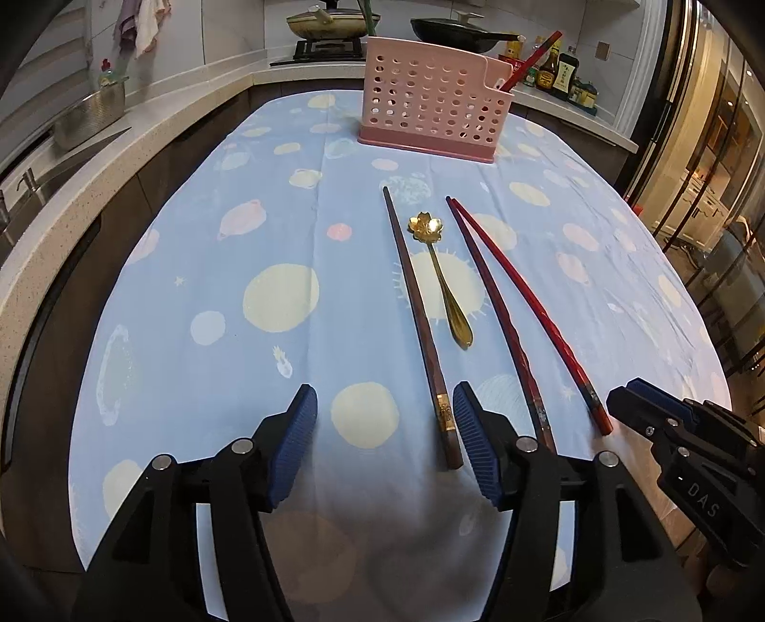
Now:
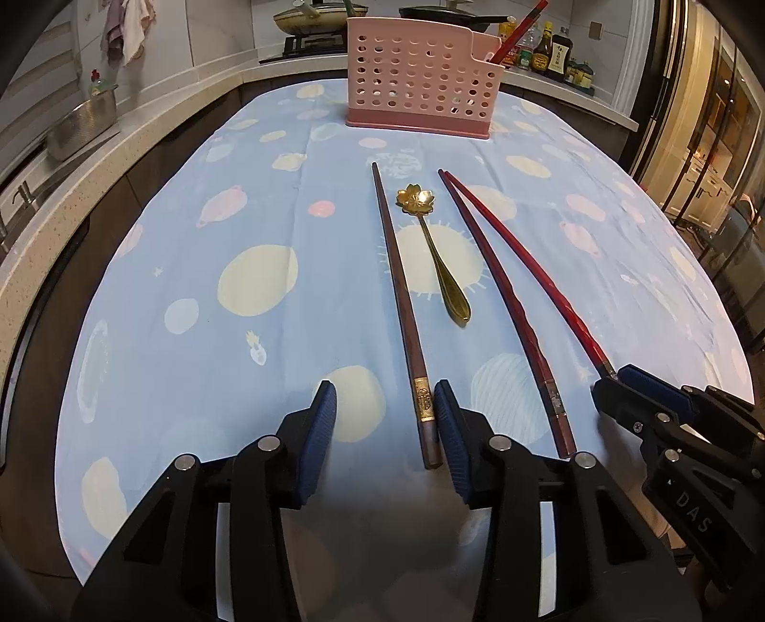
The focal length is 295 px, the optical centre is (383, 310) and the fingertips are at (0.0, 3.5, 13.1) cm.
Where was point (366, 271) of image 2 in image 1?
[383, 297]
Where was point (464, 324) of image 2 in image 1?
[467, 347]
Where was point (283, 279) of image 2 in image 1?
[306, 298]
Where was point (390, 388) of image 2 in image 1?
[404, 402]
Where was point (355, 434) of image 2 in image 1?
[369, 441]
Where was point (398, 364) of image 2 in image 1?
[418, 382]
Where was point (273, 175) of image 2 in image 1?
[290, 191]
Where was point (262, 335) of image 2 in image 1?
[288, 351]
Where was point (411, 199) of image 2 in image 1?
[422, 227]
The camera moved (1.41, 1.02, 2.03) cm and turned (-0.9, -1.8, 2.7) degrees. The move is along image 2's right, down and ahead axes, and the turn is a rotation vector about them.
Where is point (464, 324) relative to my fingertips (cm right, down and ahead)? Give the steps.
Same point in image 1: (467, 347)
Lens distortion: small
Without the rotation = (467, 347) rotated by (0.9, 1.8, -2.7) degrees = (479, 338)
Parallax in x = 479 - 464 = 15 px
Pixels from centre = 479 - 383 = 96 px
Depth = (focal length × move right - pixels from centre × move ahead) / parallax = (295 × 1.41 - 96 × 2.03) / 15 = (415.95 - 194.88) / 15 = 221.07 / 15 = 14.7 cm
Right of the camera ≈ 4.2 cm
Down from the camera ≈ 0.7 cm
From the fingertips = (right, down, depth) - fingertips = (4.2, 0.7, 14.7) - (0.0, 3.5, 13.1) = (4.2, -2.8, 1.6) cm
Is that point where the fingertips would close? no
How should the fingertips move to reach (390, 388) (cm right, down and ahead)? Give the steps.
Same point in image 1: (404, 402)
Lens distortion: small
Without the rotation = (404, 402) rotated by (0.9, 1.8, -2.7) degrees = (417, 396)
Parallax in x = 417 - 390 = 27 px
Pixels from centre = 417 - 383 = 34 px
Depth = (focal length × move right - pixels from centre × move ahead) / parallax = (295 × 1.41 - 34 × 2.03) / 27 = (415.95 - 69.02) / 27 = 346.93 / 27 = 12.8 cm
Right of the camera = (x - centre x) × depth / focal length = (390 - 383) × 12.8 / 295 = 0.3 cm
Down from the camera = (y - centre y) × depth / focal length = (388 - 310) × 12.8 / 295 = 3.4 cm
From the fingertips = (right, down, depth) - fingertips = (0.3, 3.4, 12.8) - (0.0, 3.5, 13.1) = (0.3, -0.1, -0.3) cm
Is that point where the fingertips would close? yes
